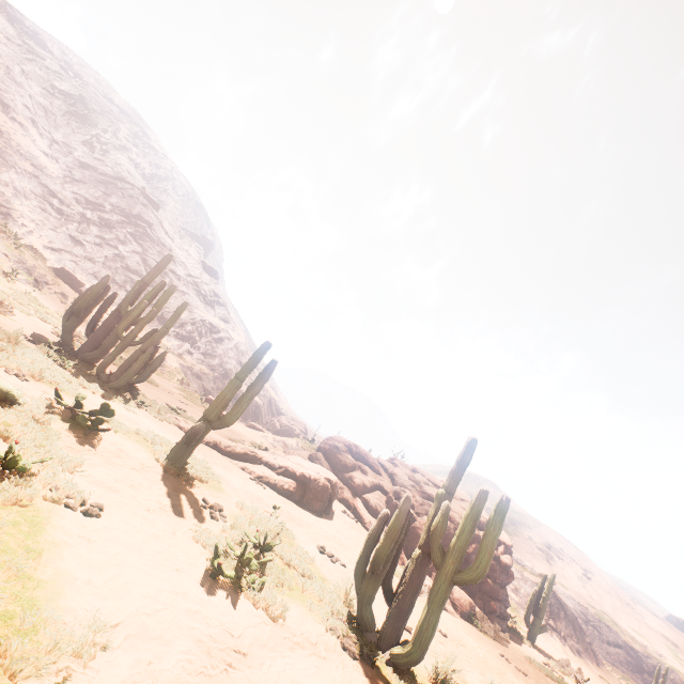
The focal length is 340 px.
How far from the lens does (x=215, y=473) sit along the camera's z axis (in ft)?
29.0

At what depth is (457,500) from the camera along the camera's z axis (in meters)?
20.6

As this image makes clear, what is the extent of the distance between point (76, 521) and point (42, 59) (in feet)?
300

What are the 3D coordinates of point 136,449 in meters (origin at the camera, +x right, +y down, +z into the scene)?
(-4.36, 2.28, 7.25)

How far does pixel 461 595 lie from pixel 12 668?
47.7 feet

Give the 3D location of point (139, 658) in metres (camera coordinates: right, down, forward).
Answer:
(-1.57, 2.45, 2.65)

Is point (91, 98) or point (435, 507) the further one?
point (91, 98)

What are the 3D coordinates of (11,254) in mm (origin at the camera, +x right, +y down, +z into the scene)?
(-20613, -5428, 21312)

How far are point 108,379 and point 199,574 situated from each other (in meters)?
9.46

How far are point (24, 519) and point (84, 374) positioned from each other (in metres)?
8.94

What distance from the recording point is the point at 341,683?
13.2ft

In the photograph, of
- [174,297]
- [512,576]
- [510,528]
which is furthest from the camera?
[510,528]

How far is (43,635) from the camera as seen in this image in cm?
234

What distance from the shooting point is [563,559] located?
59.4 m

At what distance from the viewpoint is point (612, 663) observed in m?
39.5

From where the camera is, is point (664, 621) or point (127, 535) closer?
point (127, 535)

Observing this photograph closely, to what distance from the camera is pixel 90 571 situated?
3234mm

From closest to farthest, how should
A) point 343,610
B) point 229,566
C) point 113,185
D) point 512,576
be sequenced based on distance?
point 229,566, point 343,610, point 512,576, point 113,185

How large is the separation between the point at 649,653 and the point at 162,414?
63.6 meters

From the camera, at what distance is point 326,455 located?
65.5ft

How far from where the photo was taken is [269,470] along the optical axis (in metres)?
13.2

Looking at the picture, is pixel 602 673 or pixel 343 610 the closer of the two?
pixel 343 610

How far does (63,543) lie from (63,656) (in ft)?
4.43
